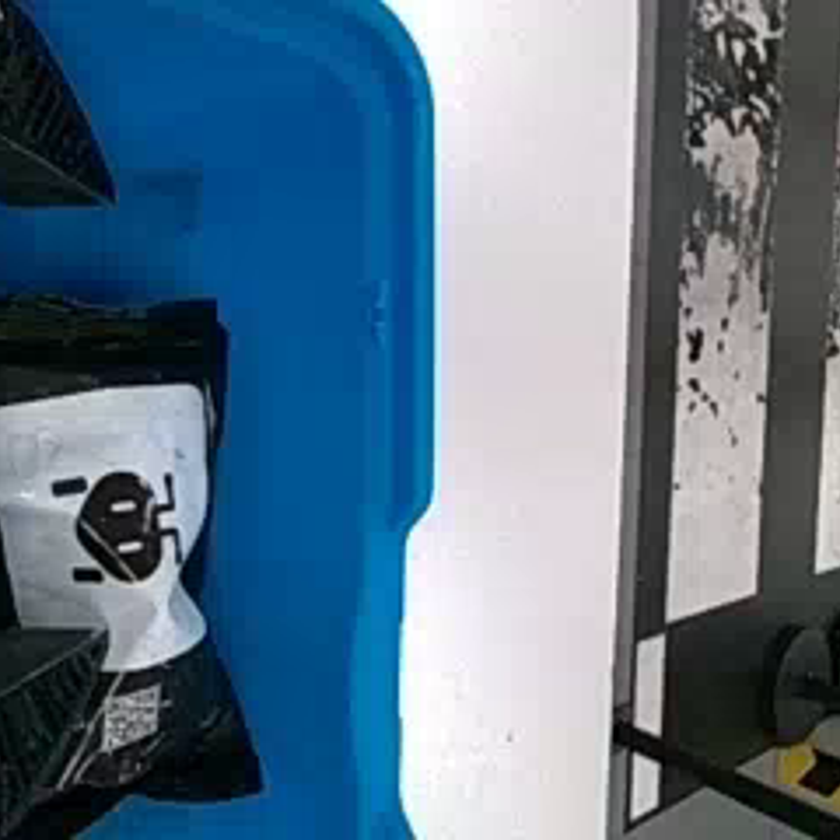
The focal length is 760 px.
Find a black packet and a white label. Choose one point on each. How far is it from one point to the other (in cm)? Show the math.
Black packet: at (47, 397), depth ~ 17.4 cm
White label: at (92, 470), depth ~ 17.9 cm
Gap across the image ~ 1.9 cm
Depth gap = 17.9 - 17.4 = 0.5 cm
Straight-line distance = sqrt(gap across the image**2 + depth gap**2) = sqrt(1.9**2 + 0.5**2) = 2.0 cm
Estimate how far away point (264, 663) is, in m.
0.209
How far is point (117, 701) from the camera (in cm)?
18.6
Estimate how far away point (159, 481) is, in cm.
18.9
